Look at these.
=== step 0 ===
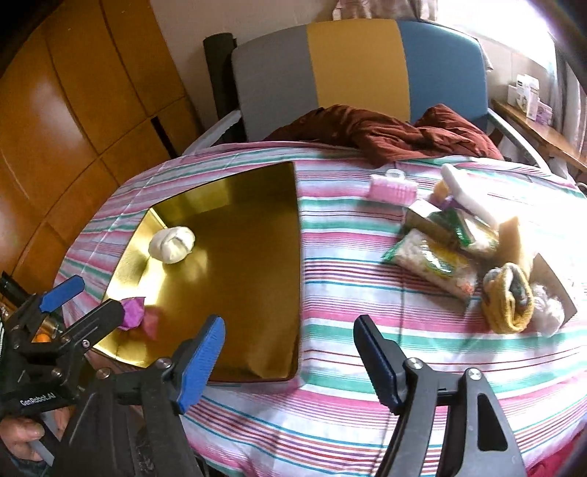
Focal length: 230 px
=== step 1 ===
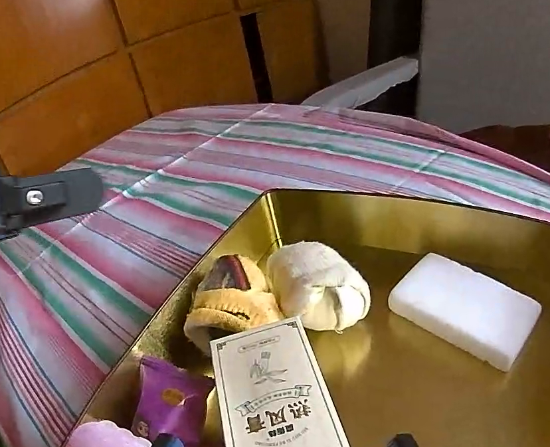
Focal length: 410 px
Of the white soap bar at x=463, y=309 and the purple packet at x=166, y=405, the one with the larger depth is the white soap bar.
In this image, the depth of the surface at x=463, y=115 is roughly 0.92 m.
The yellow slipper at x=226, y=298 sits 0.25 m from the camera.
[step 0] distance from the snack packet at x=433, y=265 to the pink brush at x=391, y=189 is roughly 0.12 m
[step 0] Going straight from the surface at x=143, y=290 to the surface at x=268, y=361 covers 0.24 m.
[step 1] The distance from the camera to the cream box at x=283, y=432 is 0.16 m.
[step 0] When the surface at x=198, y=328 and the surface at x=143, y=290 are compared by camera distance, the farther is the surface at x=143, y=290.
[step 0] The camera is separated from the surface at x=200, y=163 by 0.54 m.
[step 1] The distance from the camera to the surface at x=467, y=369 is 0.22 m.
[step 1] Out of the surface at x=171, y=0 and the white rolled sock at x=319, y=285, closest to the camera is the white rolled sock at x=319, y=285.
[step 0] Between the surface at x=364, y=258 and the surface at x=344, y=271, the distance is 0.03 m.
